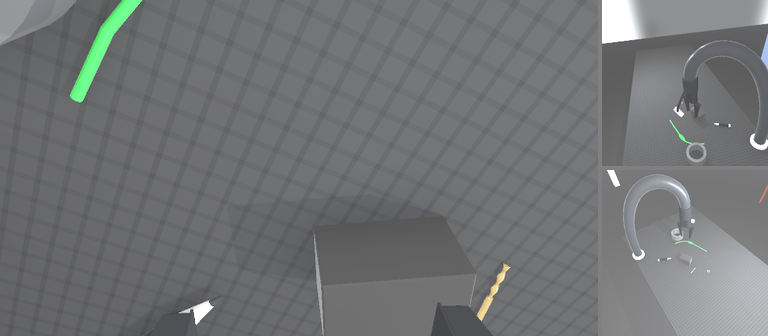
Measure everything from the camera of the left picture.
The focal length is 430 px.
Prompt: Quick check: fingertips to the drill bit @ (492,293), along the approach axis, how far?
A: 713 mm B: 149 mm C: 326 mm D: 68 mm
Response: B

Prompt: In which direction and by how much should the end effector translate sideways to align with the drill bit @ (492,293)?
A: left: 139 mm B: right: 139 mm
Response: B

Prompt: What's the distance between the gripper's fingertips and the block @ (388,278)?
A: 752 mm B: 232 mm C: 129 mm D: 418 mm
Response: C

